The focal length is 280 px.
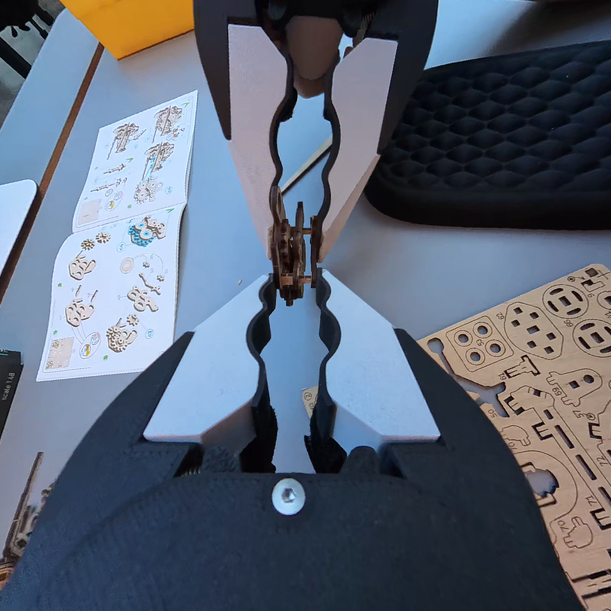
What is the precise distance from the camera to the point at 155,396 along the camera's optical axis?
72mm

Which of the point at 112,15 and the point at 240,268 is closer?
the point at 240,268

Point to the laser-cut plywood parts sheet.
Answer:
(543, 401)

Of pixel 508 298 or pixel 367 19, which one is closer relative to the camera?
pixel 367 19

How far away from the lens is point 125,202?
279 mm

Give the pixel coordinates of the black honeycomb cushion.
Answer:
[525, 140]

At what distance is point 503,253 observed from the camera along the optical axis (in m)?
0.17

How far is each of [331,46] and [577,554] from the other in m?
0.26

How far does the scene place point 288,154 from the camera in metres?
0.24

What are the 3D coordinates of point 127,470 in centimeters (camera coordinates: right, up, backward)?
(-3.7, -3.4, -5.7)

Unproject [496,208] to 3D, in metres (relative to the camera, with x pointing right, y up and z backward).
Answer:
(0.111, 0.057, -0.167)

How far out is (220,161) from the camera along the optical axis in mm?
264

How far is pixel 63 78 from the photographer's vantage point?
41.5 cm

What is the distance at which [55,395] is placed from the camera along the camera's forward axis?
232 millimetres

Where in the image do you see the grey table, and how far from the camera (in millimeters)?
[417,266], 184 millimeters

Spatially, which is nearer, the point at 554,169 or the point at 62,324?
the point at 554,169

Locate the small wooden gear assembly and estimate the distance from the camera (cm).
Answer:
[290,255], 14.2 cm

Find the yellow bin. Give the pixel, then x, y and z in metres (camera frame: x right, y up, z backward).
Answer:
[114, 5], at (-0.228, 0.358, -0.321)

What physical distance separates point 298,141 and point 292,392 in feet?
0.69

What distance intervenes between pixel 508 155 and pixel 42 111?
0.59 m

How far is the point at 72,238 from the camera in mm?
282

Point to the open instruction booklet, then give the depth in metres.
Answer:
(122, 255), 0.252 metres
